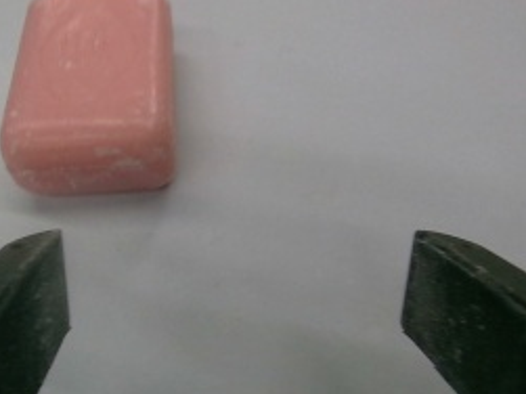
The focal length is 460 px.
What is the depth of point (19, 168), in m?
0.137
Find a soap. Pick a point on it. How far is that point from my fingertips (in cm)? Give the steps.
Where the fingertips would meet: pixel (236, 261), depth ~ 11.2 cm
Soap: pixel (93, 86), depth ~ 14.0 cm
Ahead = object depth - fingertip depth = 14.0 - 11.2 = 2.8 cm
Right of the fingertips ~ -4.2 cm
Down from the fingertips ~ -5.2 cm
Total distance = sqrt(ahead**2 + right**2 + down**2) = sqrt(2.8**2 + (-4.2)**2 + (-5.2)**2) = 7.2 cm
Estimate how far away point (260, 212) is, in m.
0.144
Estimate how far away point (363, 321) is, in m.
0.124
